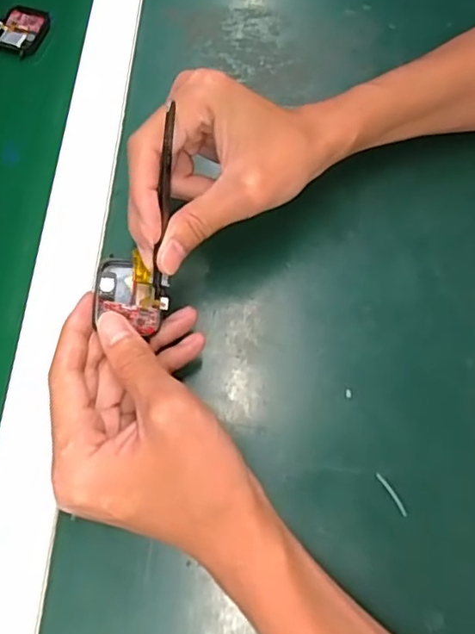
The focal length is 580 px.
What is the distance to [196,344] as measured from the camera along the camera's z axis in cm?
32.6

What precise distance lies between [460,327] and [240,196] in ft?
0.545

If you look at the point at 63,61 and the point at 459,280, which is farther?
the point at 63,61

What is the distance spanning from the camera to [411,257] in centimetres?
37.8

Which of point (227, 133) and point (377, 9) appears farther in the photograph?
point (377, 9)

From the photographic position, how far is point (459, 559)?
0.341 meters

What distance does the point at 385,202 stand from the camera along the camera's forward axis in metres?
0.378

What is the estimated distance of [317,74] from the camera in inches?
16.36

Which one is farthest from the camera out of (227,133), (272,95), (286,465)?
(272,95)

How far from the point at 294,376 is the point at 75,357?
131 mm

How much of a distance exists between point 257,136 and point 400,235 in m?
0.133

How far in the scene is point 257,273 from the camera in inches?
14.94

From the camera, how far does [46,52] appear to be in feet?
1.372

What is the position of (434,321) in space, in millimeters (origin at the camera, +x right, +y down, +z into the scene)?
(117, -2, 370)

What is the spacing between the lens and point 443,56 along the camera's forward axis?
0.354 metres

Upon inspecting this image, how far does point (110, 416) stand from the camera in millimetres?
315

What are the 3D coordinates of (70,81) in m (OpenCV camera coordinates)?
(-0.131, -0.182, 0.413)

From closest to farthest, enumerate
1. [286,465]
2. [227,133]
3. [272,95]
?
[227,133], [286,465], [272,95]

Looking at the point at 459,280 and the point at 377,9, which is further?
the point at 377,9

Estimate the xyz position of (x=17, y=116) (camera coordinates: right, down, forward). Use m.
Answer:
(-0.166, -0.149, 0.402)

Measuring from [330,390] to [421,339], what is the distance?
0.063 metres

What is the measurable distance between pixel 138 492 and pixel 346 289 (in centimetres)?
17.6

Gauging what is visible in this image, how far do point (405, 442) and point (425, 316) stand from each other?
73 millimetres
